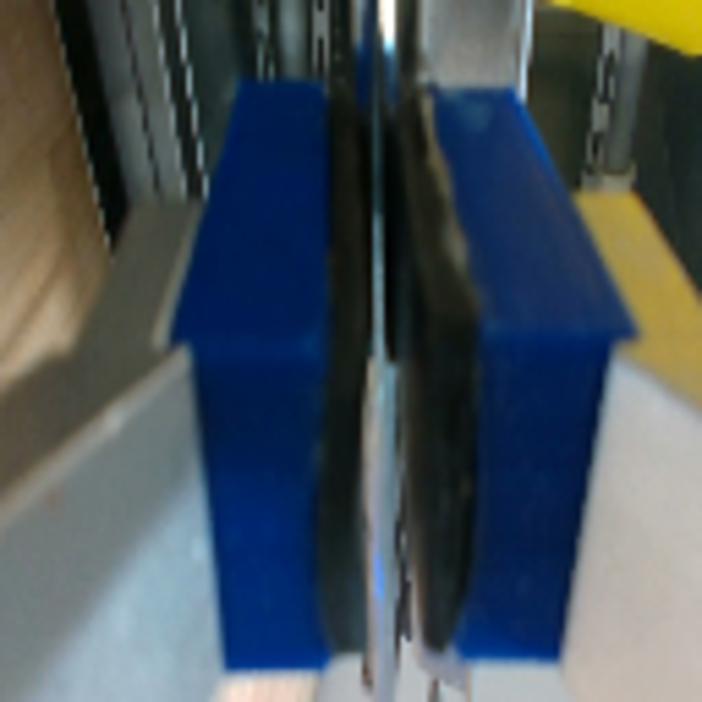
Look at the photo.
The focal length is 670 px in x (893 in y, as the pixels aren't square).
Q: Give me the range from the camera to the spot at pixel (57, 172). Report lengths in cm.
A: About 19.1 centimetres from the camera.
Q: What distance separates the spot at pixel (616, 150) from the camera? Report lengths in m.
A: I'd say 0.282 metres.
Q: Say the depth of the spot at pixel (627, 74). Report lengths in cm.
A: The camera is 26.6 centimetres from the spot at pixel (627, 74).
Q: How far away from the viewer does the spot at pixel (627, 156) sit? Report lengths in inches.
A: 11.3 inches, roughly.
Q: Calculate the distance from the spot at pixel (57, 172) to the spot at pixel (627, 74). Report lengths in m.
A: Around 0.208 metres.
